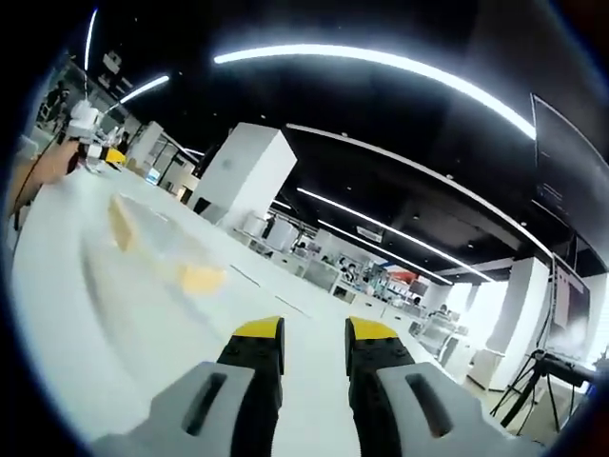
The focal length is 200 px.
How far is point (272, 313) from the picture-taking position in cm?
36.4

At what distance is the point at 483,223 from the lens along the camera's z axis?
8.787 ft

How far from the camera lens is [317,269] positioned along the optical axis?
7.877 ft

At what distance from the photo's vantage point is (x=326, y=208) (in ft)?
16.242

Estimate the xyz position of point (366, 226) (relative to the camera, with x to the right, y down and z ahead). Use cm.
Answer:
(124.9, -12.4, 479.8)

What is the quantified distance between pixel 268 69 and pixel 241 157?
5.119ft

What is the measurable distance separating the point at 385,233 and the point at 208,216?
13.717 feet

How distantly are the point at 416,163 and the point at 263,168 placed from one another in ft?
7.854

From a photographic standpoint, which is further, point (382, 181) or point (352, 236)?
point (352, 236)

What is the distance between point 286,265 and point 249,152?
1.992 meters

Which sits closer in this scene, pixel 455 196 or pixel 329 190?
pixel 455 196

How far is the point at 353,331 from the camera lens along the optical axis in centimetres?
9.3

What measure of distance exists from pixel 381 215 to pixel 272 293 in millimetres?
4407

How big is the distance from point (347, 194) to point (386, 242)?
5.148 feet

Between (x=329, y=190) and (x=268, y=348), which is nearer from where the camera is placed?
(x=268, y=348)

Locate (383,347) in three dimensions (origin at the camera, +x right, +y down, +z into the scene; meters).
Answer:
(0.031, 0.052, 0.076)

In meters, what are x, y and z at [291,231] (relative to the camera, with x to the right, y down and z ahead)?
(-0.325, 0.009, 2.738)

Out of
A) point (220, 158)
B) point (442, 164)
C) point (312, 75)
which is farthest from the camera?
point (220, 158)

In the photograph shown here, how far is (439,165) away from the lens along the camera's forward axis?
2.450m

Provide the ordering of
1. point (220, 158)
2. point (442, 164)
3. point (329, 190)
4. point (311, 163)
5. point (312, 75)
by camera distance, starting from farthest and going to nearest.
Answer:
point (329, 190) > point (311, 163) > point (220, 158) > point (442, 164) > point (312, 75)

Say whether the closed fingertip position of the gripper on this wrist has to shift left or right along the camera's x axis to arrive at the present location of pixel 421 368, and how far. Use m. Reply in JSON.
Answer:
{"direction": "right", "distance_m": 0.029}

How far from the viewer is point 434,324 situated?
2.022m

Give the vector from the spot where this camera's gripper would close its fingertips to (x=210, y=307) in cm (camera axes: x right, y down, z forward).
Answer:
(-16.3, 5.6, 11.9)

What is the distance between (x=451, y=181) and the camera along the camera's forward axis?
2205 mm

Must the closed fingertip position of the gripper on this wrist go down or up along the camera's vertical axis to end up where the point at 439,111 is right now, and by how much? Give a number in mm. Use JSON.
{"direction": "up", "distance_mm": 1433}

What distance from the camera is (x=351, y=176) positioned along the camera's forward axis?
3.740m

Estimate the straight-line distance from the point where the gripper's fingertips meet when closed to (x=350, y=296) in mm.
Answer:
2397
